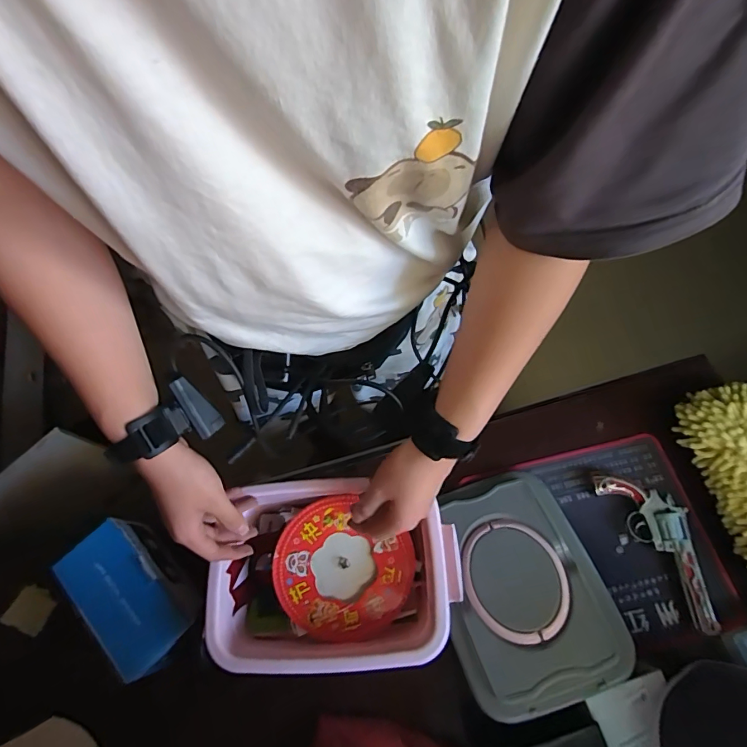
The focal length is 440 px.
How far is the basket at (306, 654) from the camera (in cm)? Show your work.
Opposite edges: (207, 582), (463, 582)
Actual span ≈ 28.9 cm
Span in the image = 463 − 207 = 256 px
Depth = focal length × actual span ÷ span in the image = 440 × 28.9 ÷ 256 = 49.7 cm
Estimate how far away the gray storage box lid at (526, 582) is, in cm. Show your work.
Opposite edges: (480, 482), (566, 708)
Actual span ≈ 28.7 cm
Span in the image = √((566 − 480)² + (708 − 482)²) = 242 px
Depth = focal length × actual span ÷ span in the image = 440 × 28.7 ÷ 242 = 52.2 cm
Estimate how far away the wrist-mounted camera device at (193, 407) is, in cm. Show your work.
Opposite edges: (170, 383), (217, 432)
Actual span ≈ 6.5 cm
Span in the image = √((217 − 170)² + (432 − 383)²) = 68 px
Depth = focal length × actual span ÷ span in the image = 440 × 6.5 ÷ 68 = 42.1 cm
